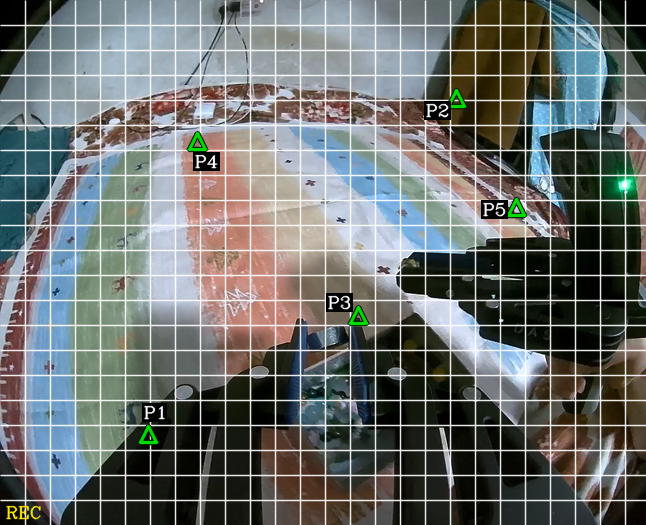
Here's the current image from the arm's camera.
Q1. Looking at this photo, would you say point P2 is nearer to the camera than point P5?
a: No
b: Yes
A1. a

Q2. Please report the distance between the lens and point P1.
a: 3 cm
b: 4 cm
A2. b

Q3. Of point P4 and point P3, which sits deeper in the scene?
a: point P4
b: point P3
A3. a

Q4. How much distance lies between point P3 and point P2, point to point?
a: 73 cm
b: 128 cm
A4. b

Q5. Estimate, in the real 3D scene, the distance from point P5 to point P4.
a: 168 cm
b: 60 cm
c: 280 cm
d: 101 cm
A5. d

